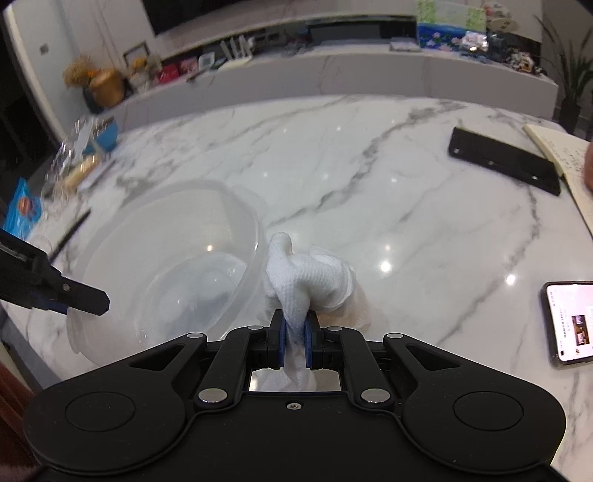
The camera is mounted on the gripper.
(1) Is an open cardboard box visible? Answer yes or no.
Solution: No.
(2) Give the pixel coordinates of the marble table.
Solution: (371, 178)
